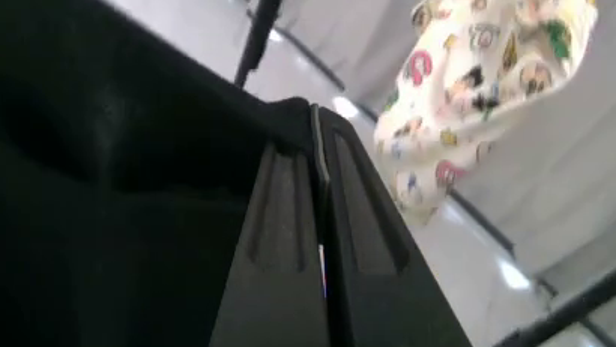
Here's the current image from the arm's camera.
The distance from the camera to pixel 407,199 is 0.70m.
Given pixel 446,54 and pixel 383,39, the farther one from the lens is pixel 383,39.
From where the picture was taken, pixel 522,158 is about 1.51m away.
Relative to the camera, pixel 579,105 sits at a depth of 1.35m.
